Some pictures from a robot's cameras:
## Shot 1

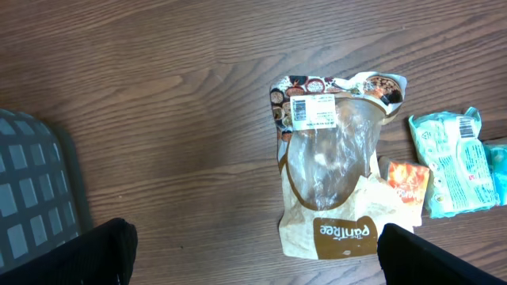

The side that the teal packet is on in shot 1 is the right.
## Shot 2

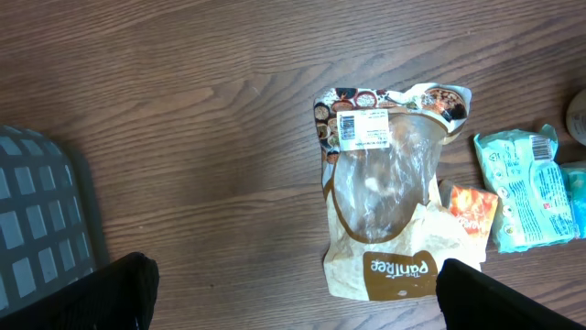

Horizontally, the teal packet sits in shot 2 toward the right.
